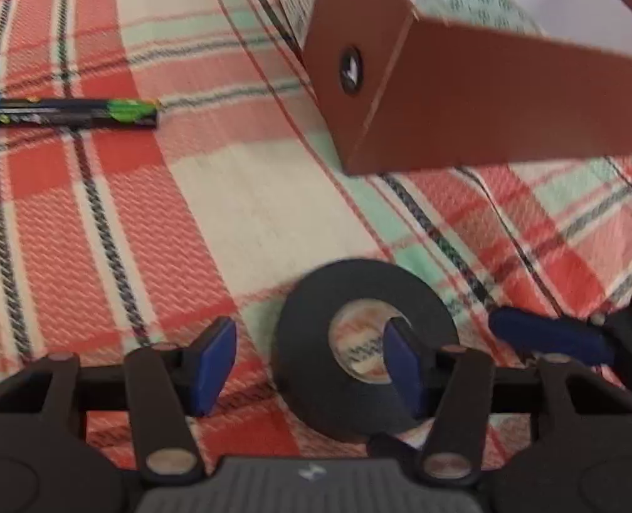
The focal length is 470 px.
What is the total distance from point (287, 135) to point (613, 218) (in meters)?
0.220

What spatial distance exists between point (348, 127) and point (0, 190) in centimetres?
17.6

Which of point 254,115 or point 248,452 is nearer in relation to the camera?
point 248,452

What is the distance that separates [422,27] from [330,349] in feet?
0.415

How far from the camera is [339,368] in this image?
0.170 m

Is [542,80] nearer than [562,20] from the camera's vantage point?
Yes

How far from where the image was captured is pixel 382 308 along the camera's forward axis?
18.7 cm

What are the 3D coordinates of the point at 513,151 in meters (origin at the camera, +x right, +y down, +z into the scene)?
(0.118, -0.061, 0.258)

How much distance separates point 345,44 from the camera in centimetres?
21.4

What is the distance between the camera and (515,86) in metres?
0.198

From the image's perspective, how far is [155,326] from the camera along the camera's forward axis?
0.576 feet

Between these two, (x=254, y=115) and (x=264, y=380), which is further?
(x=254, y=115)

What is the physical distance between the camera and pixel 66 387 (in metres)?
0.077

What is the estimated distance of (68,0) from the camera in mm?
269

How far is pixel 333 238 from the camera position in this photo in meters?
0.216

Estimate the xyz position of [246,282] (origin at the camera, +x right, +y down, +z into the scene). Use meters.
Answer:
(-0.029, 0.011, 0.195)

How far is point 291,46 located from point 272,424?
236mm
